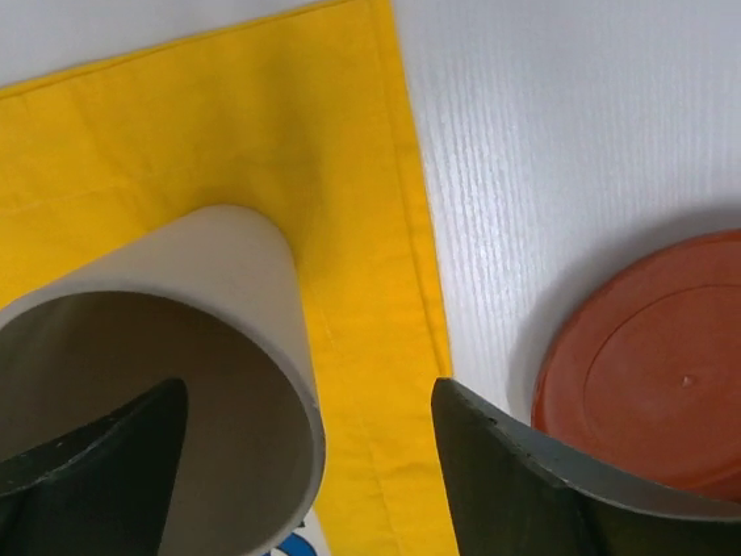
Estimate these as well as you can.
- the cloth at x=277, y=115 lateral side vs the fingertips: left
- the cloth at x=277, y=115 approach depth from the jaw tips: 11.3 cm
